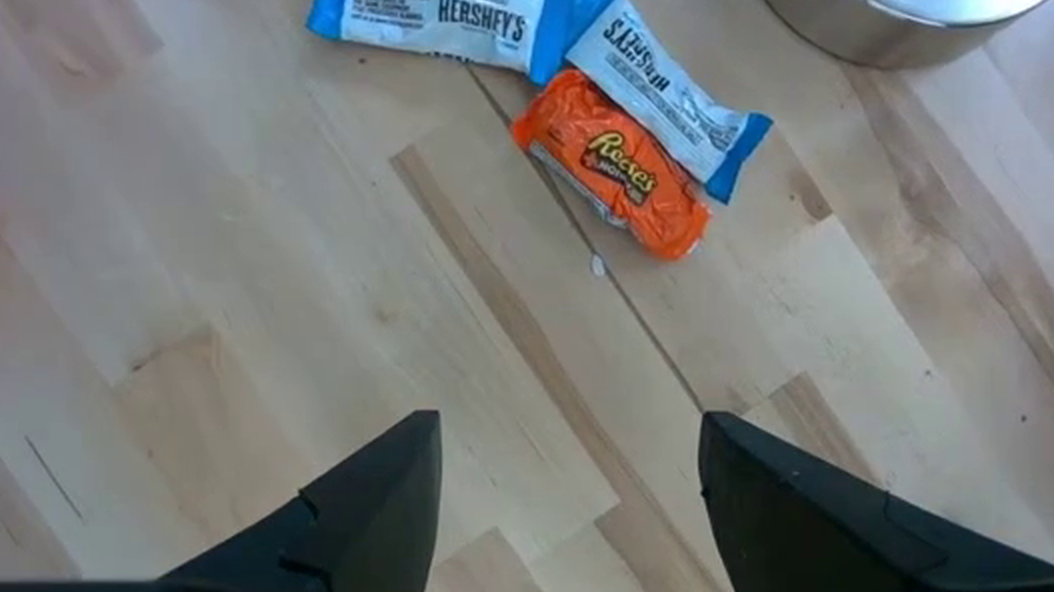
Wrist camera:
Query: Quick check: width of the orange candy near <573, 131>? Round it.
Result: Probably around 3 cm.
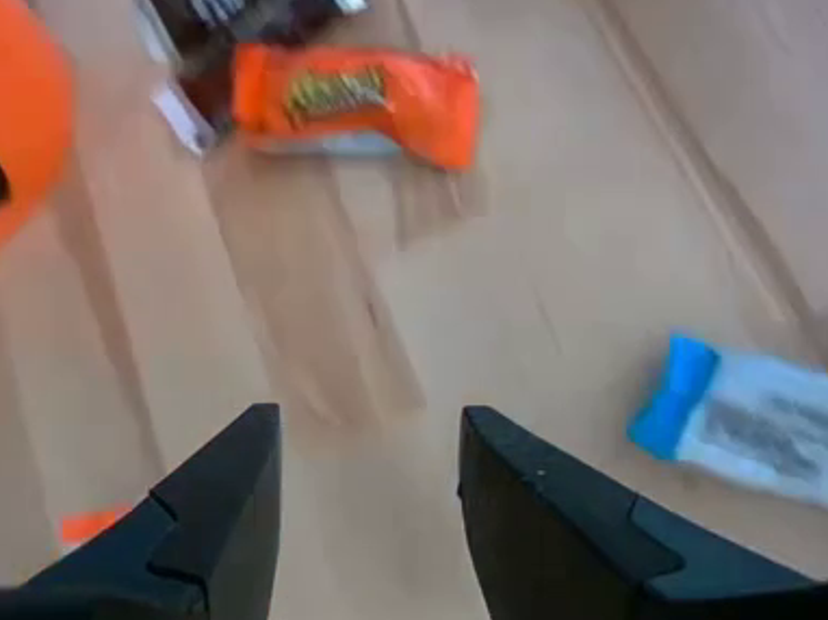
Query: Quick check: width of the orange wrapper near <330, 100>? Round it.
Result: Probably around 3 cm.
